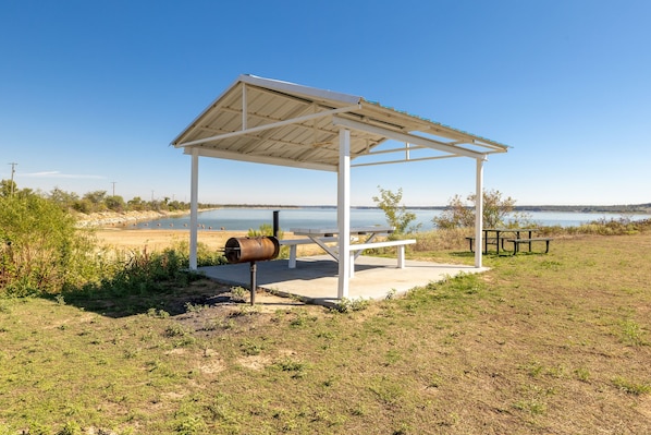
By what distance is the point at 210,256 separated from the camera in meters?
9.29

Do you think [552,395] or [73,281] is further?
[73,281]

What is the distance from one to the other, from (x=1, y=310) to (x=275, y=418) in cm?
479

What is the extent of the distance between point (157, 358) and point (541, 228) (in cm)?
1855

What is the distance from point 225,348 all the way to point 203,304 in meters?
1.84

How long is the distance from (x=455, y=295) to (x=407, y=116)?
294cm

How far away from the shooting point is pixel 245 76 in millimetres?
5884

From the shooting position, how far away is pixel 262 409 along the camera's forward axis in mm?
2500

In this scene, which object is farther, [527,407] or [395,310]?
[395,310]

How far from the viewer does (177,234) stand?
83.8 ft

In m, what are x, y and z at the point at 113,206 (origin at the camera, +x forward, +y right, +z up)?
(73.11, -42.77, 2.23)

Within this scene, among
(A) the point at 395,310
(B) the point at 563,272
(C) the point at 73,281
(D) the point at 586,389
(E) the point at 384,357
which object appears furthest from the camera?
(B) the point at 563,272

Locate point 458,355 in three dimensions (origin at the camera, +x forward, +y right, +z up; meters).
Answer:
(3.50, 1.28, -1.33)

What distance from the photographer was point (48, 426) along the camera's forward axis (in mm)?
2193

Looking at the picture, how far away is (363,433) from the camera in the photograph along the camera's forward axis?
2.23 metres

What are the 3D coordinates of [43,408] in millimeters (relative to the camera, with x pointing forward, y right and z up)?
(2446, -1904, -1283)

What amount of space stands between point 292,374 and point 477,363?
169 cm

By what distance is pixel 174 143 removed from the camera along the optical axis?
306 inches

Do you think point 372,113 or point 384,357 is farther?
point 372,113

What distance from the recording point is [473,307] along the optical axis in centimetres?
522

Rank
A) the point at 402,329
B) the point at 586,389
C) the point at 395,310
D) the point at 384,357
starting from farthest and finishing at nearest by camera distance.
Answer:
the point at 395,310, the point at 402,329, the point at 384,357, the point at 586,389

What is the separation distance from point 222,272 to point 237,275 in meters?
0.52

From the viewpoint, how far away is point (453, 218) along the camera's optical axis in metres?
19.9
